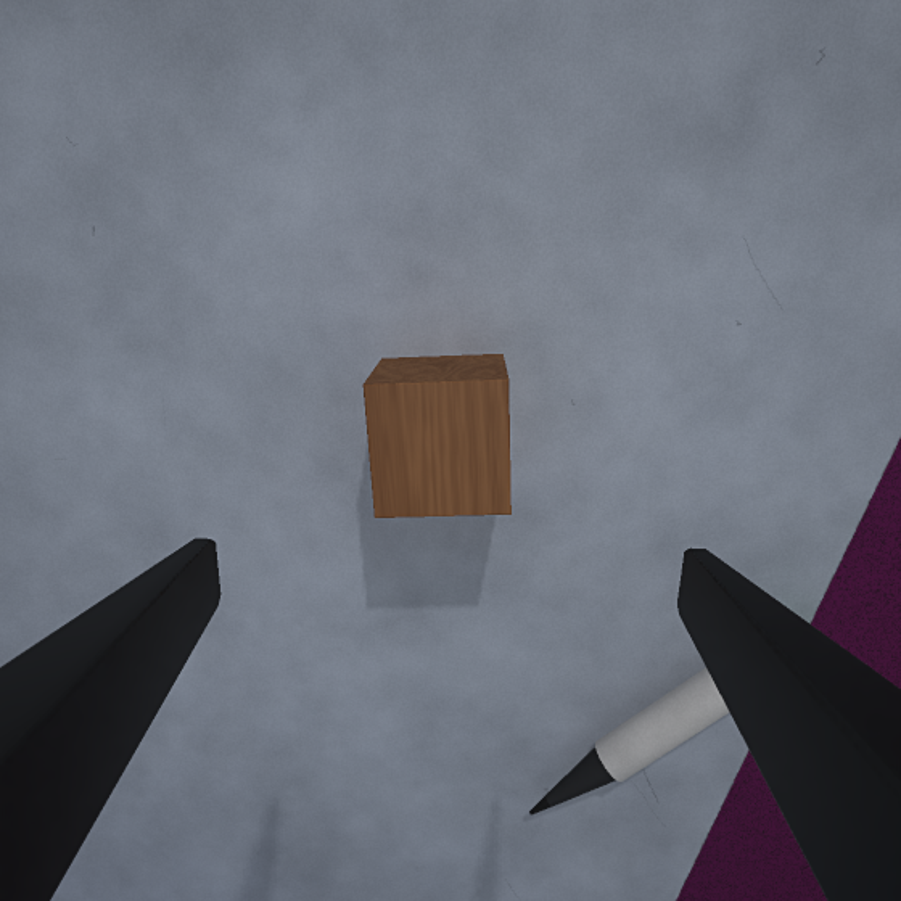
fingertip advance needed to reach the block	85 millimeters
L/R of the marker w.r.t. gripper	right
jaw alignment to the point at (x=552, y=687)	42 millimeters right and 122 millimeters down
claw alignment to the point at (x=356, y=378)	35 millimeters left and 8 millimeters up
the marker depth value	269 millimeters
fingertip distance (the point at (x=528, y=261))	139 millimeters
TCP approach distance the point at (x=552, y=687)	128 millimeters
